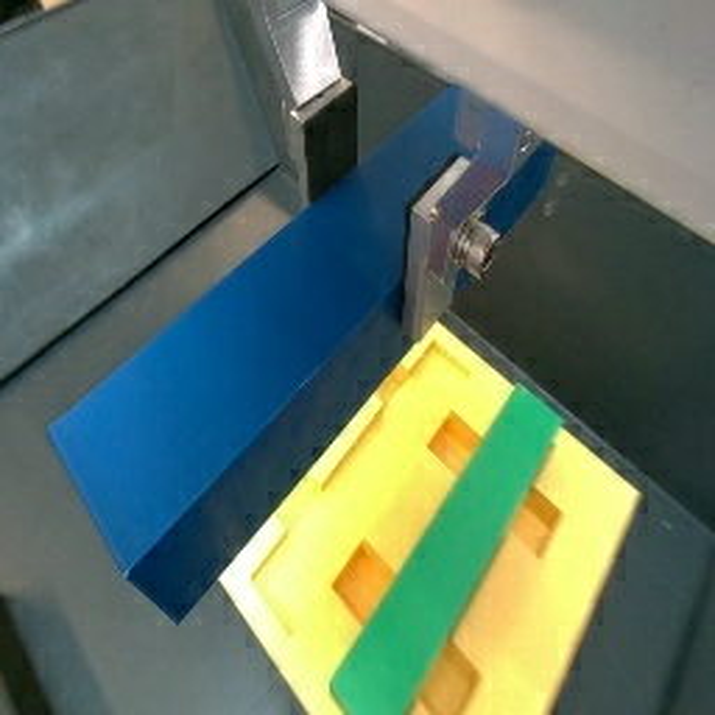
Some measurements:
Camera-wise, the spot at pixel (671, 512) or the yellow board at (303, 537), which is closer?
The yellow board at (303, 537).
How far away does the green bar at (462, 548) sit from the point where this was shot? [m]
0.263 meters.
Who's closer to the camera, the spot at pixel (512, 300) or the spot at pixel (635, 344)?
The spot at pixel (635, 344).
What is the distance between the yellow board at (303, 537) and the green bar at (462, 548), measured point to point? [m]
0.105 meters.
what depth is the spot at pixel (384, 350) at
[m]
0.150 meters.
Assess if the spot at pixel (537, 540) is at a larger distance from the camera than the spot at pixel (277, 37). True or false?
True.
